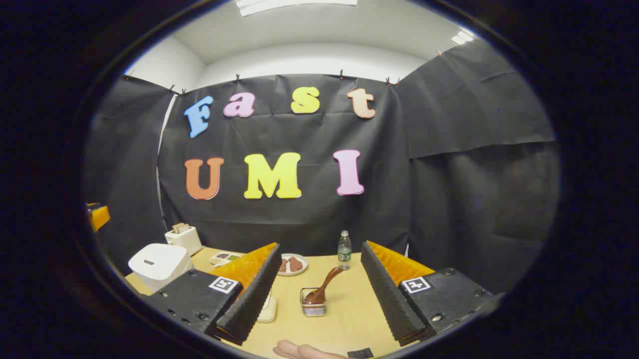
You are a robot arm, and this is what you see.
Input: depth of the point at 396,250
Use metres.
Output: 0.945 metres.
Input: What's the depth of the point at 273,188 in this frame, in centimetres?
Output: 93.3 centimetres.
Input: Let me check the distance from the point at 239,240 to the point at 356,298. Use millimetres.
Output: 782 millimetres.
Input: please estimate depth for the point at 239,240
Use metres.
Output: 0.858 metres.
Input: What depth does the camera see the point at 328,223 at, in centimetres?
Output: 93.6 centimetres.
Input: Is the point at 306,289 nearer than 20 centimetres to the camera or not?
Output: No.
